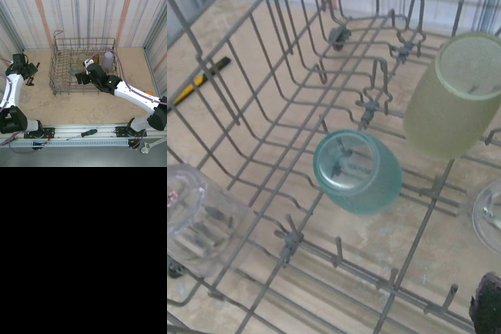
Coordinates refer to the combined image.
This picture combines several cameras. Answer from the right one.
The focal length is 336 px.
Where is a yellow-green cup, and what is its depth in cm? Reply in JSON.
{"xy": [459, 91], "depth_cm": 26.5}
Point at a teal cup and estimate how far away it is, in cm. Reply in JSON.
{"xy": [357, 170], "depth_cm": 26.1}
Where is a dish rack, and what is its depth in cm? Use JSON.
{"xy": [288, 248], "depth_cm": 33.5}
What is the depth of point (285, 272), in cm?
36.0
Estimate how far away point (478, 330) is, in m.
0.090
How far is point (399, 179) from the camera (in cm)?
32.5
